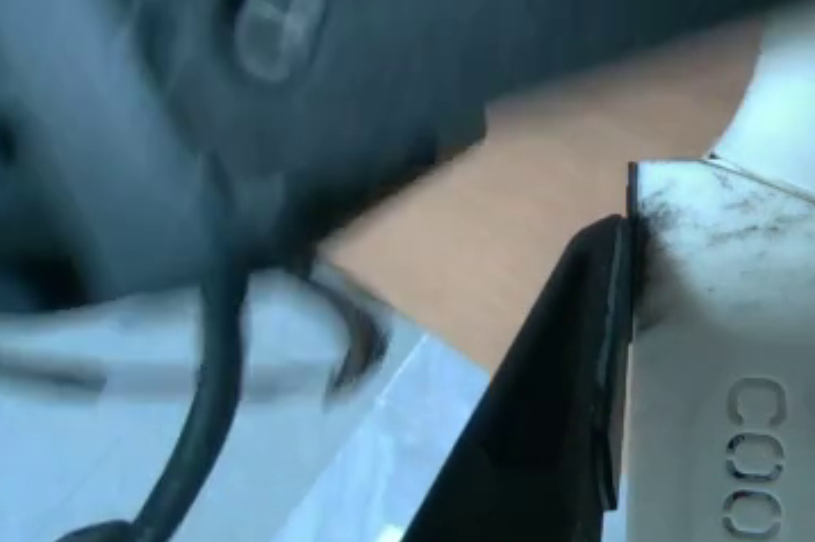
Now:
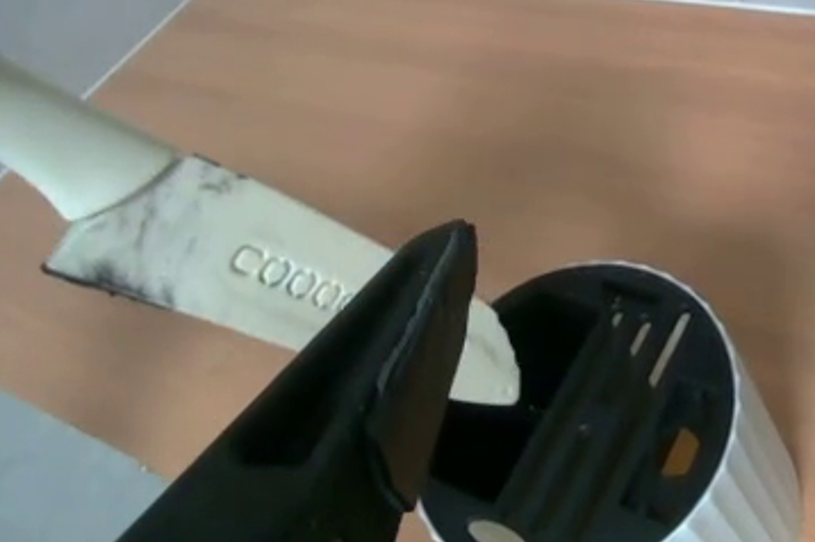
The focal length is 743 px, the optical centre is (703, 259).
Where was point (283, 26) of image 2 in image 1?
out of view
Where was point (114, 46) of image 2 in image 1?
out of view
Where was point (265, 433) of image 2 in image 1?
on the gripper
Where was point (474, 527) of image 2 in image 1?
hidden
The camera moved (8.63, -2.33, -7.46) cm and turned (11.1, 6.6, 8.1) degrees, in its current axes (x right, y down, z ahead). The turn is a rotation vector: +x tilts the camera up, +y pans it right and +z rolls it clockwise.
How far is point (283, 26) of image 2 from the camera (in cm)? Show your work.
In image 1: out of view, so can't triangulate
Estimated depth: about 92.2 cm
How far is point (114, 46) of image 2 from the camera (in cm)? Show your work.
In image 1: out of view, so can't triangulate
Estimated depth: about 91.1 cm
